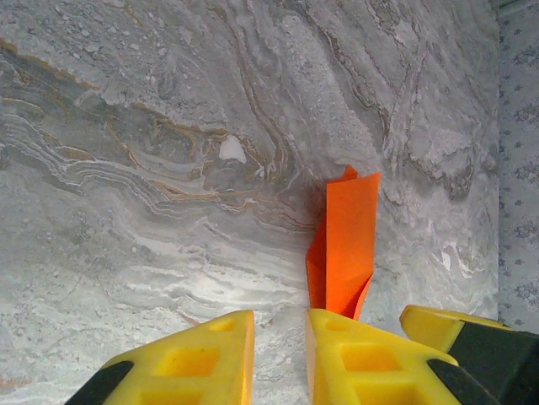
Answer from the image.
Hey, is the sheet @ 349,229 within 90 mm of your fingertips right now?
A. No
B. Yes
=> A.
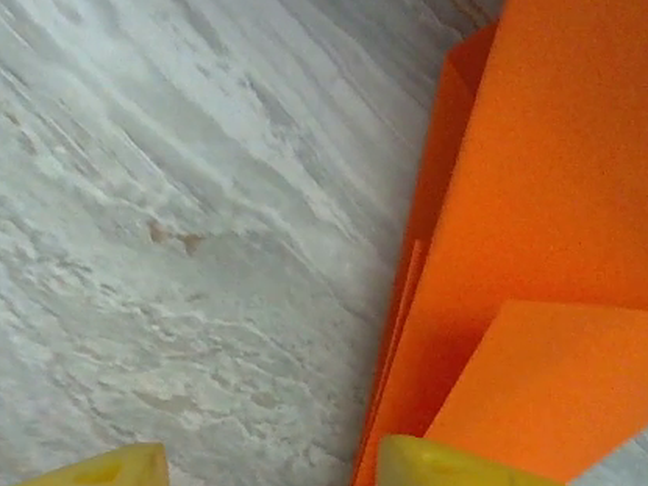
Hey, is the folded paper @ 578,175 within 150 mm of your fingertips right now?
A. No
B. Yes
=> B.
